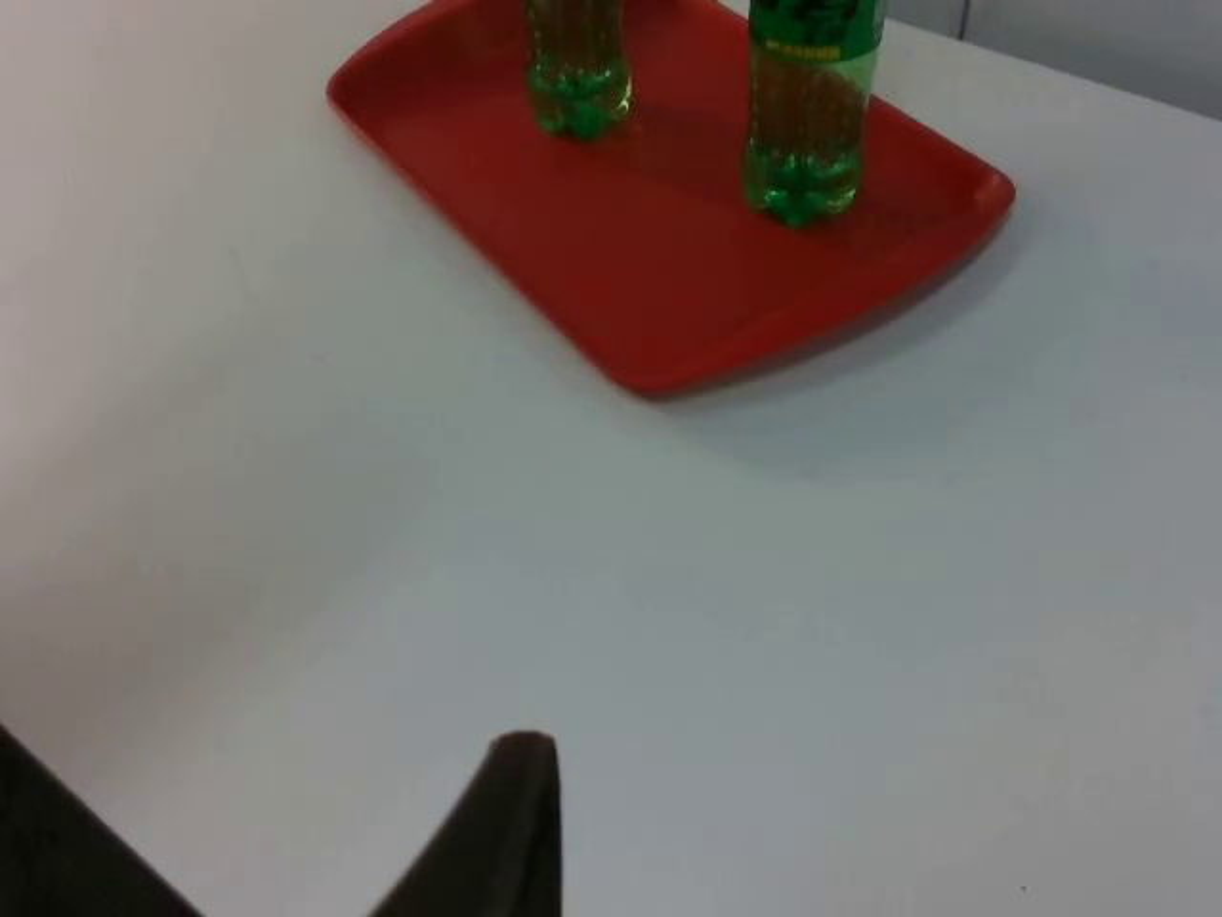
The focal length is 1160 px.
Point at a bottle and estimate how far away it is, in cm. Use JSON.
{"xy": [812, 46], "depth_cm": 55.2}
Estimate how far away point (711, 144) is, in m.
0.684
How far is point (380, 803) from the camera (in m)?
0.422
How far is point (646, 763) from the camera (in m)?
0.427
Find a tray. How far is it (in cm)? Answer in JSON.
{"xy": [625, 234], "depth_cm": 63.2}
